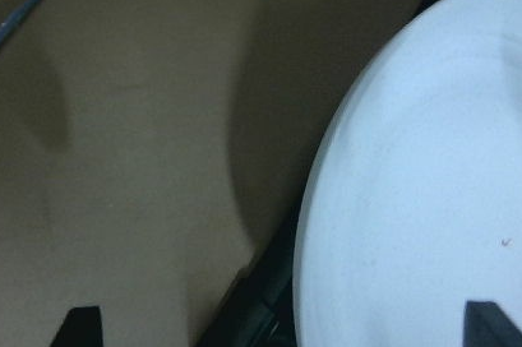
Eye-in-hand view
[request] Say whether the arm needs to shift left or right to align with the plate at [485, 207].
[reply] right
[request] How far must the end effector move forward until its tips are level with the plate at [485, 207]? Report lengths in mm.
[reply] 84 millimeters
